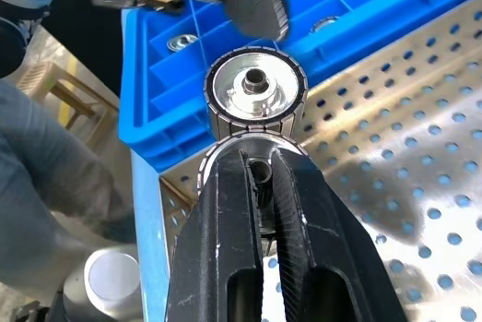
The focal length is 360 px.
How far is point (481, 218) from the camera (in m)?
0.171
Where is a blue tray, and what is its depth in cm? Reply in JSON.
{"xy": [163, 118], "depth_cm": 24.5}
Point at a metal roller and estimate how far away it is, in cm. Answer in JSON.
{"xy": [255, 88], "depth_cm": 11.2}
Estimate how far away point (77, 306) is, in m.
0.365
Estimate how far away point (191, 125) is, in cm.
24.6
